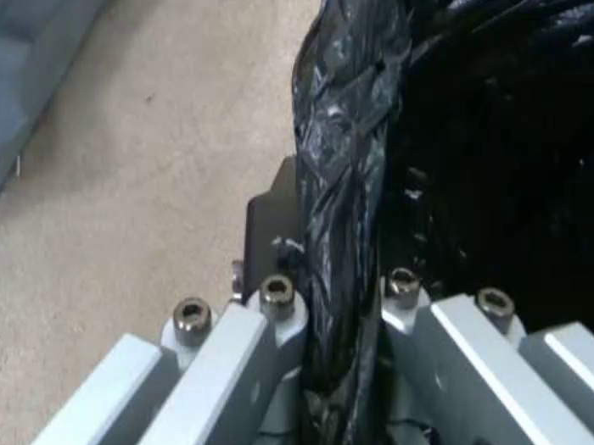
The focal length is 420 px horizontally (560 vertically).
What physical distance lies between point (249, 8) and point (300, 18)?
0.260ft

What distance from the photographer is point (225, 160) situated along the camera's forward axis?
51.5 cm

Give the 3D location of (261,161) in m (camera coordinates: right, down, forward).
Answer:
(-0.045, -0.057, 0.517)

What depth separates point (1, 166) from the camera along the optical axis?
1.512ft

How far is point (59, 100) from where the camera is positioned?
21.08 inches

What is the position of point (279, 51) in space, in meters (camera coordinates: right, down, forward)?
(-0.026, -0.186, 0.595)

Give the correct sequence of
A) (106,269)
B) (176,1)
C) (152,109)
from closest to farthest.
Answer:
(106,269), (152,109), (176,1)

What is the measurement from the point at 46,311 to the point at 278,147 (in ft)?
0.986

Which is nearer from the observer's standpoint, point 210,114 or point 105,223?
point 105,223

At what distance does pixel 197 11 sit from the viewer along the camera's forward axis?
0.619m

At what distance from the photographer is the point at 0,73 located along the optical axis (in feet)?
1.069

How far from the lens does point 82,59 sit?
56.8cm

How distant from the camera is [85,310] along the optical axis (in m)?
0.426

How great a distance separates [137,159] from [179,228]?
0.097 m

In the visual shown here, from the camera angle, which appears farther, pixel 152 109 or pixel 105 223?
pixel 152 109

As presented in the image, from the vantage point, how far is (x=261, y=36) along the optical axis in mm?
605

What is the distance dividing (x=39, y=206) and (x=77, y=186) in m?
0.047

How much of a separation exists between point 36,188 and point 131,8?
263 millimetres

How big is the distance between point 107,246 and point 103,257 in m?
0.010

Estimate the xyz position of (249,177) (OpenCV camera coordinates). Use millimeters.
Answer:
(-58, -41, 507)

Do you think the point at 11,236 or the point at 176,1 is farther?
the point at 176,1

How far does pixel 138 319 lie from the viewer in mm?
428

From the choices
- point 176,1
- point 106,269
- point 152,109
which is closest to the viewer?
point 106,269
